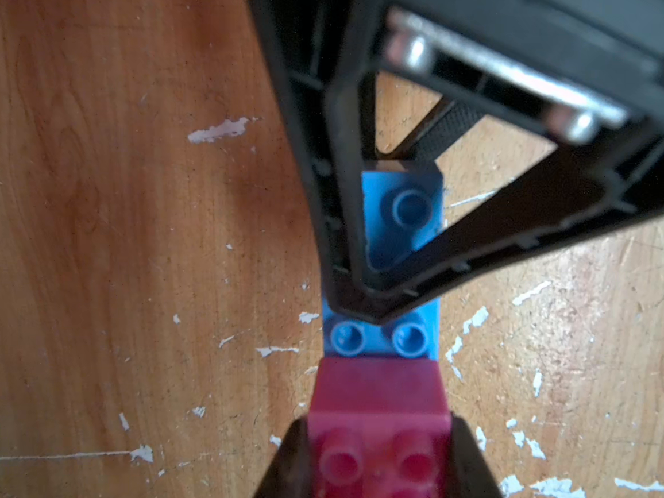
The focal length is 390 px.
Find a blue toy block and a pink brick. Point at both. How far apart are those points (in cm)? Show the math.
Blue toy block: pixel (402, 188), depth ≈ 9.3 cm
Pink brick: pixel (379, 415), depth ≈ 8.3 cm
Offset across the image ≈ 4.7 cm
Depth offset = 9.3 − 8.3 = 1.0 cm
Straight-line distance = √(offset across the image² + depth offset²) = √(4.7² + 1.0²) = 4.8 cm
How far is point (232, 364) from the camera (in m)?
0.20
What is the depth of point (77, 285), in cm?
19.2
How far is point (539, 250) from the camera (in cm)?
6.8
